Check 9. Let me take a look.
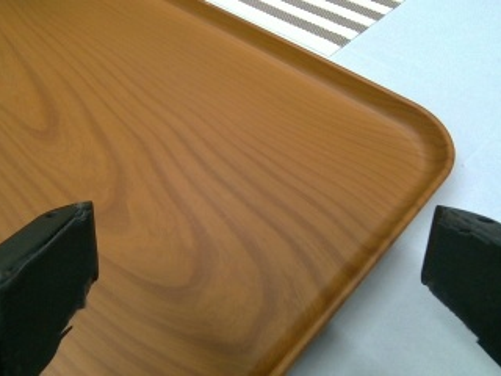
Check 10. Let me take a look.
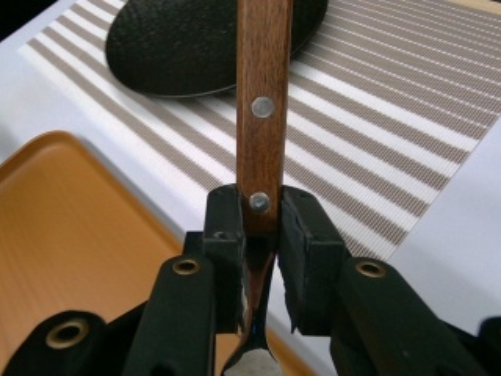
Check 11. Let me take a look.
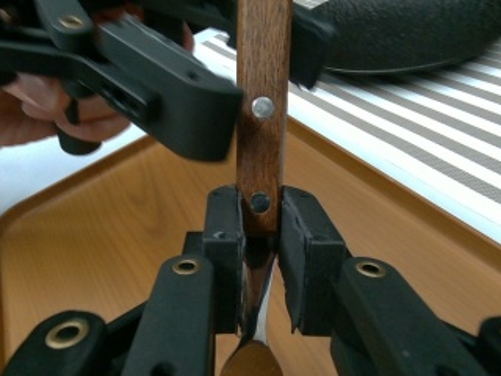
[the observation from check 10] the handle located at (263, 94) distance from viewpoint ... 8.5 centimetres
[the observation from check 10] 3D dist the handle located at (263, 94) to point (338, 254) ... 4.2 centimetres
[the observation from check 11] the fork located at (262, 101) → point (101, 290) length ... 19.2 centimetres
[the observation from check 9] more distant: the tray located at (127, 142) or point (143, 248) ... The tray located at (127, 142)
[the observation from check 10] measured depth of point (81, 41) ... 37.1 centimetres
